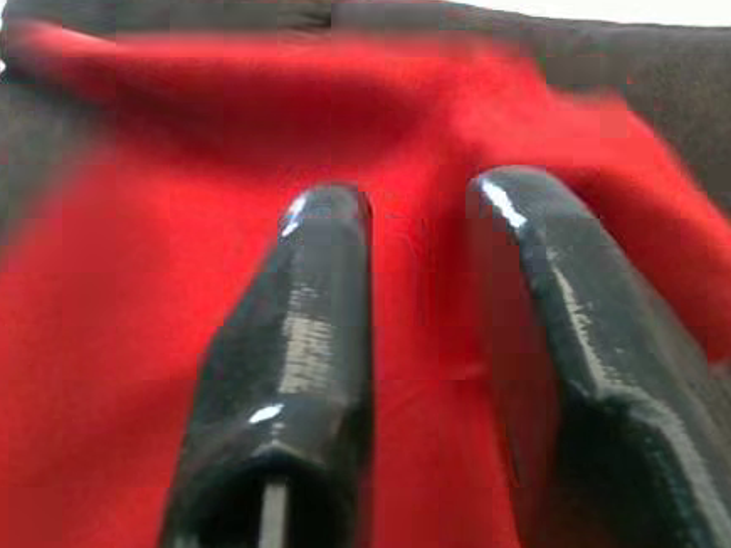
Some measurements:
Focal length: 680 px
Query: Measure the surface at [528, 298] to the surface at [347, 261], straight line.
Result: 18 millimetres
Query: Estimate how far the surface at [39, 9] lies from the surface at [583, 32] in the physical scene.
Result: 758 millimetres
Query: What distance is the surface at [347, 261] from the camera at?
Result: 70 millimetres
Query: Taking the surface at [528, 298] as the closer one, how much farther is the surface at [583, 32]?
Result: 445 millimetres
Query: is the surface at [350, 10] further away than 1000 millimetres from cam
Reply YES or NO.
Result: NO
